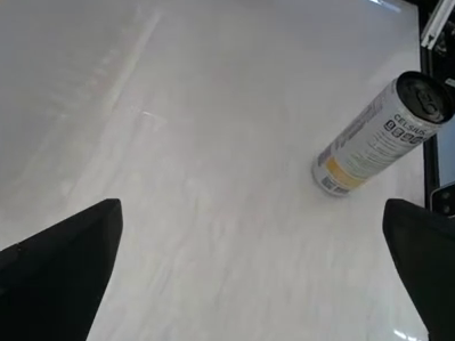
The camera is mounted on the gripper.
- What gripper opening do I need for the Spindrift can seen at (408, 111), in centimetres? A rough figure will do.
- Approximately 5 centimetres.
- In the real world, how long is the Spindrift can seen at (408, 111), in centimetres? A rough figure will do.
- 16 centimetres, roughly.
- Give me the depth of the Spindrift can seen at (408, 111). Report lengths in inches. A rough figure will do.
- Close to 12 inches.
